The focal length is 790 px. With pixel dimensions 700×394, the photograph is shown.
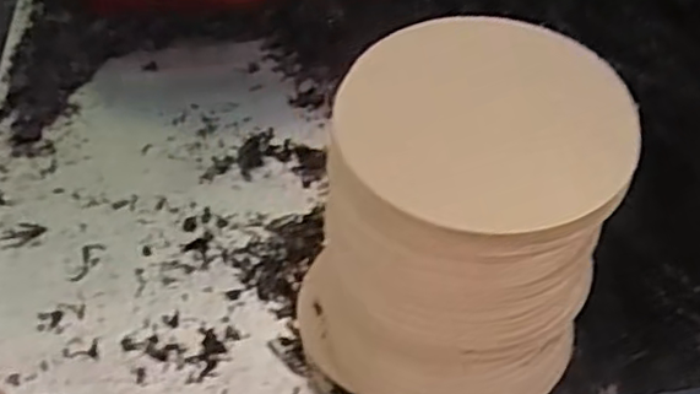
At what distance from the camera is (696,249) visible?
1.524 feet

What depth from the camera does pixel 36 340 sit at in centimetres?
50.1

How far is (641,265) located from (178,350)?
0.291 m

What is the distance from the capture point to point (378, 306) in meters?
0.408

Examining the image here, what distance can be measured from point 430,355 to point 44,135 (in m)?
0.376

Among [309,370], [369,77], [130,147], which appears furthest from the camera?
[130,147]

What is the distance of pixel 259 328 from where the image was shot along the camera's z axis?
502 mm

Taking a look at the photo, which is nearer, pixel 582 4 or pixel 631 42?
pixel 631 42

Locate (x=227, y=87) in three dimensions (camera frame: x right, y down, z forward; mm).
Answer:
(-98, -90, 671)

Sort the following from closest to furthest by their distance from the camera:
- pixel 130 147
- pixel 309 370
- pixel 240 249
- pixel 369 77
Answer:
1. pixel 369 77
2. pixel 309 370
3. pixel 240 249
4. pixel 130 147

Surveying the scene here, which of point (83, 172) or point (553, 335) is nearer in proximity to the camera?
point (553, 335)

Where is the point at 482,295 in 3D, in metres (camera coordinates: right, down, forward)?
(0.063, 0.046, 0.364)

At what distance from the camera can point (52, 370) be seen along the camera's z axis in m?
0.487

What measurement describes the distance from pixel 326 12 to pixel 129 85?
17.6 cm

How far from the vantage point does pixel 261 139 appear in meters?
0.614

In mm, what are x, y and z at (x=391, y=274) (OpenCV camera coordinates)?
(21, 38, 384)

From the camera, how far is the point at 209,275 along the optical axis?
1.748ft

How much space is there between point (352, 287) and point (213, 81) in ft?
1.019

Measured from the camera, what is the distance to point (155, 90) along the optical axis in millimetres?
673

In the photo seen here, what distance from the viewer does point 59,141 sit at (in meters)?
0.622

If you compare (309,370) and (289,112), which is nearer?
(309,370)

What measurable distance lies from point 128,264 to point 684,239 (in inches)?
14.12

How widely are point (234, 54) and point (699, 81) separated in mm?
415
